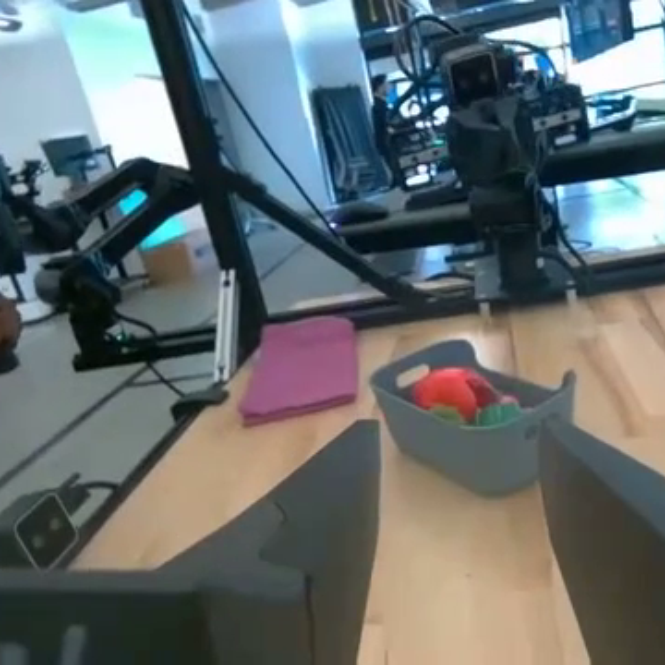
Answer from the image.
In the tool frame, what is the left/right and up/down move toward the tupperware seen at (475, 455)?
1. 3.1cm to the left, then 15.7cm down
2. 3.1cm to the left, then 15.7cm up
3. 3.1cm to the right, then 15.7cm up
4. 3.1cm to the right, then 15.7cm down
=> 4.
What is the projected distance from the fingertips to the tupperware seen at (475, 455) along the approach direction?
1. 15.2cm
2. 66.6cm
3. 24.8cm
4. 40.7cm
=> 3.
